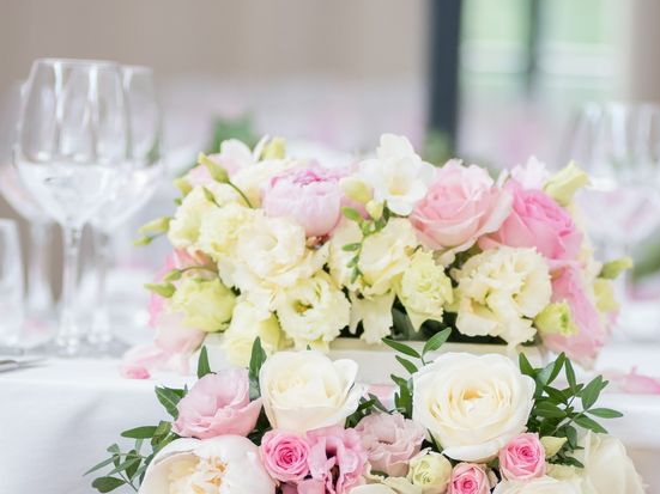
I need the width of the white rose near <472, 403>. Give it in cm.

7.7 centimeters.

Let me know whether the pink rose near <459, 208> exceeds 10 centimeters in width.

No.

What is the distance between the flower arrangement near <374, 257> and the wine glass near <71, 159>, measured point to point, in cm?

29.9 centimeters.

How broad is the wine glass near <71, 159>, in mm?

86 millimeters.

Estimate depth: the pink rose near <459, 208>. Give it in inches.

57.7 inches.

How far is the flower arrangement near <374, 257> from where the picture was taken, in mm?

1446 millimeters.

